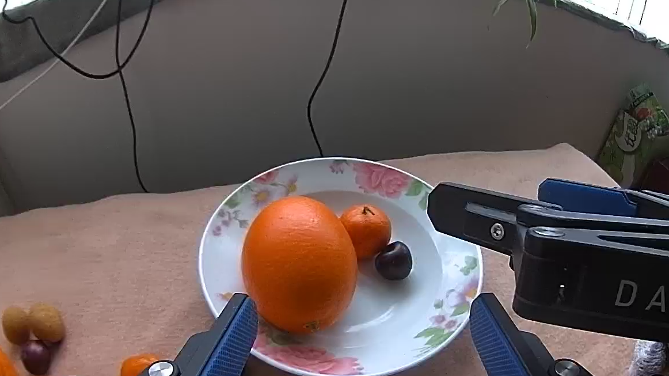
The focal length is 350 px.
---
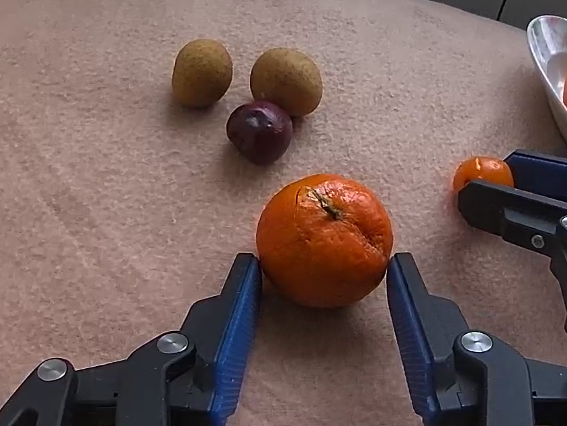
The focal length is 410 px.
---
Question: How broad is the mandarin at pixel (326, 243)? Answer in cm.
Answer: 3.9

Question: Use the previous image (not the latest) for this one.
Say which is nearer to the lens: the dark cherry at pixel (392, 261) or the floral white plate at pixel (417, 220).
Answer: dark cherry

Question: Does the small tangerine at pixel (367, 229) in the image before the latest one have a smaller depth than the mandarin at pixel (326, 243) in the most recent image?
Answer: No

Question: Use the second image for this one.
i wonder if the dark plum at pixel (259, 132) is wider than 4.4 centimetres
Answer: No

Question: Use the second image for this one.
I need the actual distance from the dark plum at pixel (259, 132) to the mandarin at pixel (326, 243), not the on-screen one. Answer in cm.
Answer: 5.2

